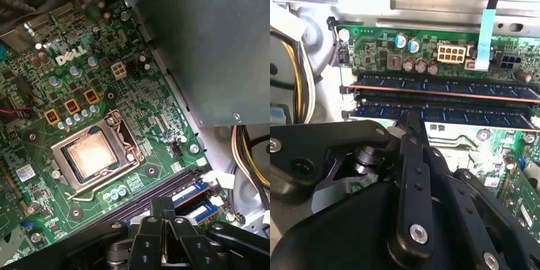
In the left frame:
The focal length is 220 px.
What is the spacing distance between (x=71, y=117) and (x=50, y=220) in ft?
0.298

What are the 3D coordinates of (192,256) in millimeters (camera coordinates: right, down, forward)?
(21, 44, 80)

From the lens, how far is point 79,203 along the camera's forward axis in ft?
0.636

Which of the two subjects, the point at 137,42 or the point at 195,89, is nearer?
the point at 195,89

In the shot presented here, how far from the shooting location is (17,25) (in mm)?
143

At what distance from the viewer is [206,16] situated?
0.113m

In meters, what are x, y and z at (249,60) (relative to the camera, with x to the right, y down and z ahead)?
(0.052, -0.034, 0.100)

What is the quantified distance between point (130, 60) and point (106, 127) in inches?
2.47

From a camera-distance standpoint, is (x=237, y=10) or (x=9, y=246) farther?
(x=9, y=246)

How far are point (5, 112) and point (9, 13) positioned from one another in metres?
0.082

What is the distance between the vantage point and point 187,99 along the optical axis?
0.199 metres

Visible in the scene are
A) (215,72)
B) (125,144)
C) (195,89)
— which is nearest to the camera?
(215,72)

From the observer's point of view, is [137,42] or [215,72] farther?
[137,42]

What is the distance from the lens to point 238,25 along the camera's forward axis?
0.094 meters

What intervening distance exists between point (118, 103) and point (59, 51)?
0.067 meters

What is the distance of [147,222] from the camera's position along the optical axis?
0.109m

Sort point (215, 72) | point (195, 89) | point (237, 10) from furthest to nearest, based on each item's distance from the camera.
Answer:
point (195, 89)
point (215, 72)
point (237, 10)

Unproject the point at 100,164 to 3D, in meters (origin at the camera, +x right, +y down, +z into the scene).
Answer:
(-0.029, 0.025, 0.190)

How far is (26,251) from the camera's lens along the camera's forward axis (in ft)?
0.630

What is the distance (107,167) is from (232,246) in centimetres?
11.8

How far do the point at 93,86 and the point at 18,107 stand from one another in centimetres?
6.6

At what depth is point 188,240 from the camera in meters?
0.092

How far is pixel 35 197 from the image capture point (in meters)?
0.192
